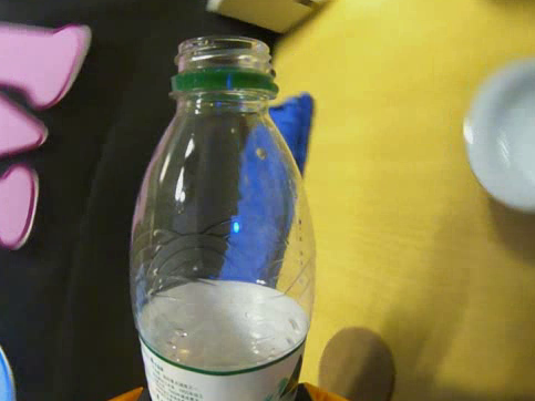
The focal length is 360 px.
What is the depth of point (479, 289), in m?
0.17
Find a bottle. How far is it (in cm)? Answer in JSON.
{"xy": [224, 244], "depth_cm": 9.6}
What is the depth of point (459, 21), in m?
0.21
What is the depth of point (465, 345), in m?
0.17
